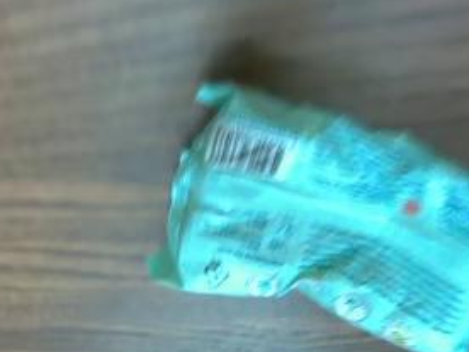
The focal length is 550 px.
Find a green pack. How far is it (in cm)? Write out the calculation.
Position in the image: (323, 208)
Edges: (333, 310), (385, 131)
Span in the image = √((385 - 333)² + (310 - 131)²) = 186 px
Physical span ≈ 6.5 cm
Depth = focal length × physical span / span in the image = 550 × 6.5 / 186 = 19.2 cm
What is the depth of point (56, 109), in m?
0.208
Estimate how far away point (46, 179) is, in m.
0.220
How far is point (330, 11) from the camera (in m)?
0.184
